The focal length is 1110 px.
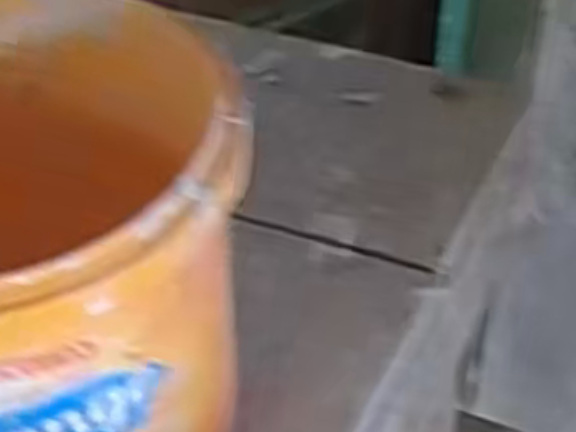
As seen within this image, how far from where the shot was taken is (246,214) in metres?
0.56

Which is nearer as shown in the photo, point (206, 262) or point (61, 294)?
point (61, 294)

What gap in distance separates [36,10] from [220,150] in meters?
0.13

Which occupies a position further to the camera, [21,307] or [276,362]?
[276,362]

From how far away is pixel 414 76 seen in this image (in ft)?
2.04

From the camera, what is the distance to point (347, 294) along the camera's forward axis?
52.3 centimetres

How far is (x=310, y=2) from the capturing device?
1308mm

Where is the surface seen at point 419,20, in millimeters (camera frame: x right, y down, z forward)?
(154, -230, 1326)

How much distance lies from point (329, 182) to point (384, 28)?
0.81 metres

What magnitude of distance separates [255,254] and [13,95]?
0.15 meters

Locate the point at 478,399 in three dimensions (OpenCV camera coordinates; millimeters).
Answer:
(175, 168, 1020)

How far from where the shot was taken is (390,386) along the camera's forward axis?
48.9 centimetres

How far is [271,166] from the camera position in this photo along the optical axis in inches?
23.02

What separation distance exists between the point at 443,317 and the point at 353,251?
0.176ft

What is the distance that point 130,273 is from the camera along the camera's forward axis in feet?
1.07

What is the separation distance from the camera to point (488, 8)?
2.496 ft

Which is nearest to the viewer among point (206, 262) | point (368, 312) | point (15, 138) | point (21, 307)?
point (21, 307)

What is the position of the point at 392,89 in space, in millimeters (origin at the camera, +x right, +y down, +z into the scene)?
(57, -70, 622)

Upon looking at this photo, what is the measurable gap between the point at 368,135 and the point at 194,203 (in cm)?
27.6

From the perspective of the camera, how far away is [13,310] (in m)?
0.31

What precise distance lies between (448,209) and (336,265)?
6.3cm

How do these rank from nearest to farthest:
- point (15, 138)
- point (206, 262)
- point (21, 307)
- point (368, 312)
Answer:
point (21, 307) < point (206, 262) < point (15, 138) < point (368, 312)

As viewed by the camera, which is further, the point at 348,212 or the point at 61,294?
the point at 348,212
